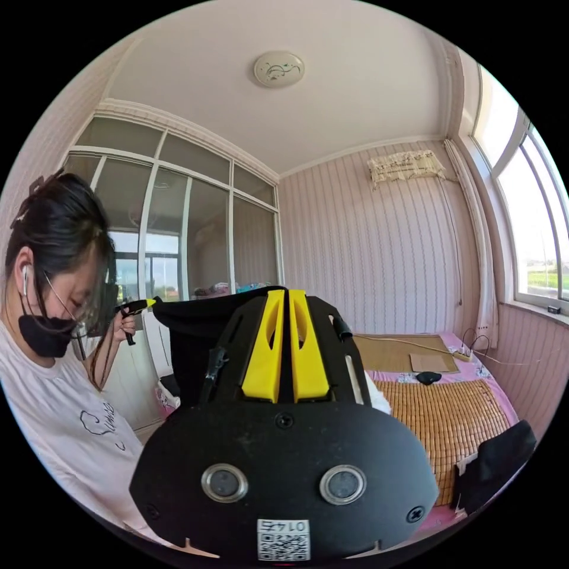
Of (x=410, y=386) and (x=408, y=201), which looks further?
(x=408, y=201)

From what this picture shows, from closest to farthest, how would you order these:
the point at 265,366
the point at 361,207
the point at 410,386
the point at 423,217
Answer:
1. the point at 265,366
2. the point at 410,386
3. the point at 423,217
4. the point at 361,207

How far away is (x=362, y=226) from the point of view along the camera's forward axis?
1.892 m

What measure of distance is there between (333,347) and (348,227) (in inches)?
89.01

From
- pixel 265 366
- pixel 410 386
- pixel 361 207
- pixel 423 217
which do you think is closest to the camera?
pixel 265 366

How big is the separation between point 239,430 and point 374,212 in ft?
7.649

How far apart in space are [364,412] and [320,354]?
3.2 cm

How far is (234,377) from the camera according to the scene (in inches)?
2.43

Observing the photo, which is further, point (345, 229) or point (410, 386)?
point (345, 229)

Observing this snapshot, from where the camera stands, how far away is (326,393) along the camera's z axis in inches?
2.23

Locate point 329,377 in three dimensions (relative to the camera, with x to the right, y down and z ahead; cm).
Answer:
(1.9, 3.6, 6.2)

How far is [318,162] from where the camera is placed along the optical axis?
2.061 metres

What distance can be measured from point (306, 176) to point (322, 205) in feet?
2.020

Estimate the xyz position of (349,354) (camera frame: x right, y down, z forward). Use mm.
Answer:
(31, 30, 71)

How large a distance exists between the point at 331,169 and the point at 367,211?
0.874 metres

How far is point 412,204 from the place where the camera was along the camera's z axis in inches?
58.63

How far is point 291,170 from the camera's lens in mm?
2300

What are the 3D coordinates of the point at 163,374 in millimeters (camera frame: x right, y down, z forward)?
(-1004, 704, 1059)

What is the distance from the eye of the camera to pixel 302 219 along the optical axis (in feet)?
7.681

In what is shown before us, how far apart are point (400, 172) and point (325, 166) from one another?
1111 mm

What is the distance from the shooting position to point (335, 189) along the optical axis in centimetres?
201.1

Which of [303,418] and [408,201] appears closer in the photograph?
[303,418]

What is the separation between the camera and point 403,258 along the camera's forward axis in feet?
5.444
